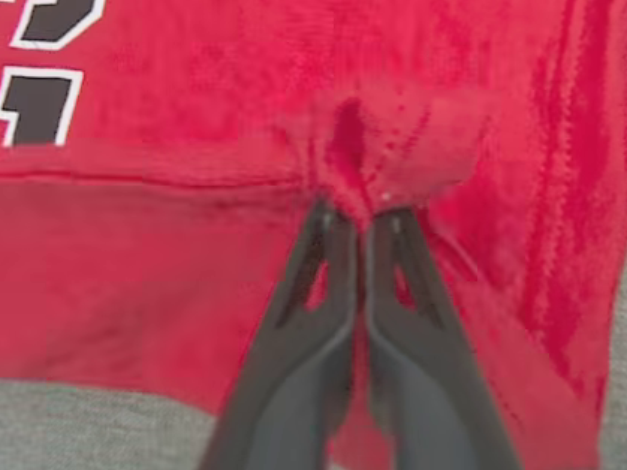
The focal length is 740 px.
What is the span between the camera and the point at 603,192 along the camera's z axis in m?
0.145

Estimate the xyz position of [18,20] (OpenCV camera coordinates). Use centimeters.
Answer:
(-8.7, -6.4, 21.3)

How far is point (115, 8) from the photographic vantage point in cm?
20.0

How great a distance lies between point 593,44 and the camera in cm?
15.0

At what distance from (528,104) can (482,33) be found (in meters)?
0.020

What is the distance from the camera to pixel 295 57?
176 mm

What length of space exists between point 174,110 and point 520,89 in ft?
0.283

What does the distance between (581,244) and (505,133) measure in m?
0.028

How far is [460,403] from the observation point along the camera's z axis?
0.072m

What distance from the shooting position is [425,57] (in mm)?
164

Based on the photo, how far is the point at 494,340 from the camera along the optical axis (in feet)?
0.464

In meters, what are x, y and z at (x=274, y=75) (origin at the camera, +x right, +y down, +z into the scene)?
(-0.009, -0.039, 0.177)

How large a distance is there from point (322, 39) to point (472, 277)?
0.069m

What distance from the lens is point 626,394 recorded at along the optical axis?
142 mm

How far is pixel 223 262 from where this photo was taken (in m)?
0.165

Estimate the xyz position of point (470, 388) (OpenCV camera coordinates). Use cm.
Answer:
(1.5, 1.5, 7.3)
